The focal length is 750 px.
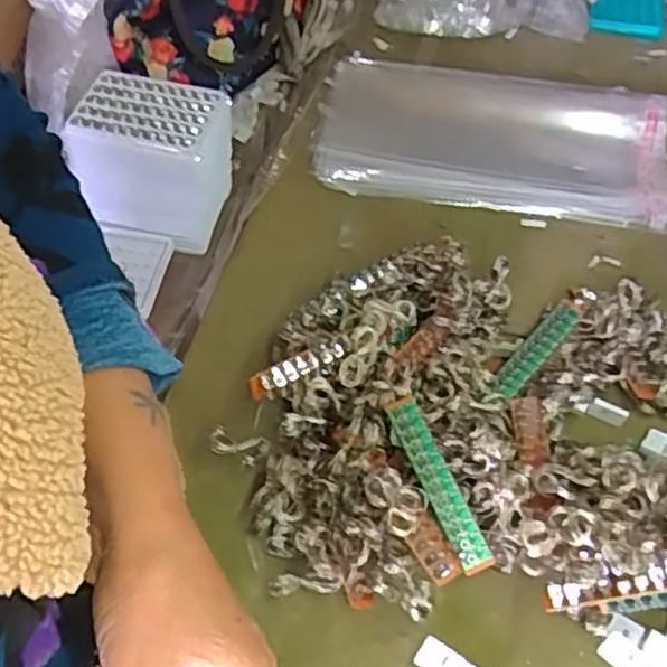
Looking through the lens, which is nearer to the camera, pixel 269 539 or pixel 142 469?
pixel 142 469

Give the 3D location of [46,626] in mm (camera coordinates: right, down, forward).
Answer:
(-128, 131, 335)

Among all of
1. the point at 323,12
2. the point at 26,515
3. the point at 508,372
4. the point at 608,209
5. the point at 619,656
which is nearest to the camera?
the point at 26,515

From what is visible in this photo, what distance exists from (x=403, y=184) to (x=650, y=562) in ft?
1.39

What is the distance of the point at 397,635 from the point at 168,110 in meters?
0.48

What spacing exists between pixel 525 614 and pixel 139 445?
0.994ft

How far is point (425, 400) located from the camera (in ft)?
1.90

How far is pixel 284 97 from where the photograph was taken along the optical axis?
2.741 feet

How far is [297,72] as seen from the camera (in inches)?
32.87

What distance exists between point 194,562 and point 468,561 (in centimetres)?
24.2

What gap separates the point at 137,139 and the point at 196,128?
0.05m

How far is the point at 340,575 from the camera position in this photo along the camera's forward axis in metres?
0.50

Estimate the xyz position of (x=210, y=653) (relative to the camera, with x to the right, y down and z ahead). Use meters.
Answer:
(-0.050, 0.129, 0.304)

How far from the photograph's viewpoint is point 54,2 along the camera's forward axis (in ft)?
2.33

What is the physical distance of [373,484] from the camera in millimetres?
489

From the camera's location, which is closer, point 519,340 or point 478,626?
point 478,626

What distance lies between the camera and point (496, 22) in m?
0.88

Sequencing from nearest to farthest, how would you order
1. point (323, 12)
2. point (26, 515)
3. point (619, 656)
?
point (26, 515) → point (619, 656) → point (323, 12)

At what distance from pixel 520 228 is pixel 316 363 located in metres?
0.27

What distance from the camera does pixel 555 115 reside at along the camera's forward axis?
2.513ft

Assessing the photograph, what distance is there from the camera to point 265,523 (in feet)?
1.70

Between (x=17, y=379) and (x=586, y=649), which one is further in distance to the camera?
(x=586, y=649)

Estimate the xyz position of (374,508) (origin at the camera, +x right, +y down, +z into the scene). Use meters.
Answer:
(0.027, 0.115, 0.496)
